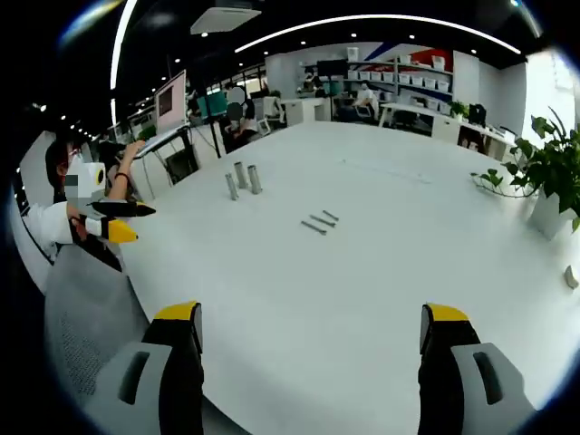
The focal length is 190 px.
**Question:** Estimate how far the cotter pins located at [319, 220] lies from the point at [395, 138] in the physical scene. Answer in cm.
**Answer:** roughly 83.1 cm

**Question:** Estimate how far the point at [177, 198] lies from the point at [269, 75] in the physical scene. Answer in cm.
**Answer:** roughly 546.9 cm

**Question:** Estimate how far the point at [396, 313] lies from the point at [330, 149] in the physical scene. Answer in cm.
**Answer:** roughly 73.9 cm

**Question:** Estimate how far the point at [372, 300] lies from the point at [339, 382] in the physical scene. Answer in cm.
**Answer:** roughly 11.7 cm

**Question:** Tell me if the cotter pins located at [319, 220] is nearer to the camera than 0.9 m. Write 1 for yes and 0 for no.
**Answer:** 1

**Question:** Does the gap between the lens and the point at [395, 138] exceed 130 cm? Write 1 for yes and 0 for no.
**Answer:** 0

